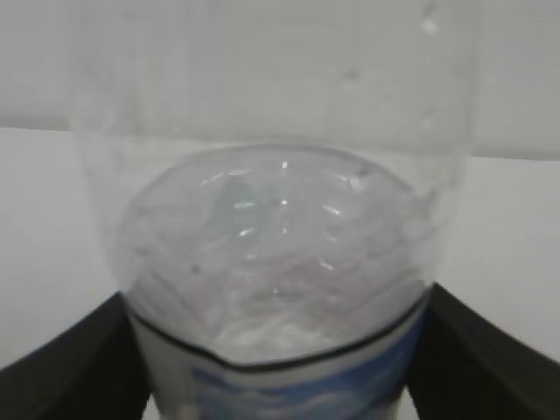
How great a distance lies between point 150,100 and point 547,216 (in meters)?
0.315

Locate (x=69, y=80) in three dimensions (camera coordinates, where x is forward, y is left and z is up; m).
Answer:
(0.378, 0.186, 0.099)

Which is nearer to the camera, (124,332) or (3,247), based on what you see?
(124,332)

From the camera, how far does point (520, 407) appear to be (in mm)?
63

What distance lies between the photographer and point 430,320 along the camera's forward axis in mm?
94

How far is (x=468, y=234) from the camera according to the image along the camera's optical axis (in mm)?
281

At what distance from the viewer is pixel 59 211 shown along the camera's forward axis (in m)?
0.305

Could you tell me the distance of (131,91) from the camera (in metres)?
0.366

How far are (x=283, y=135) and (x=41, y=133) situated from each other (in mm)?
227

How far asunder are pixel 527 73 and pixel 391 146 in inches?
4.43

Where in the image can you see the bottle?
(280,246)

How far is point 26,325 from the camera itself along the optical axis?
22.3cm

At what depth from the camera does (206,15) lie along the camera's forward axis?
0.323 metres

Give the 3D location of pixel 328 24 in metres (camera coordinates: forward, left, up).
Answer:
(0.318, -0.034, 0.125)

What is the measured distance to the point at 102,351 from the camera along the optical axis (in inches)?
3.07

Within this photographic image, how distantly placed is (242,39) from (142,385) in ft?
0.924

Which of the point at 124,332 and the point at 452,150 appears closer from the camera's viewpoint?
the point at 124,332

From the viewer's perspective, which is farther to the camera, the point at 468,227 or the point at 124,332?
the point at 468,227
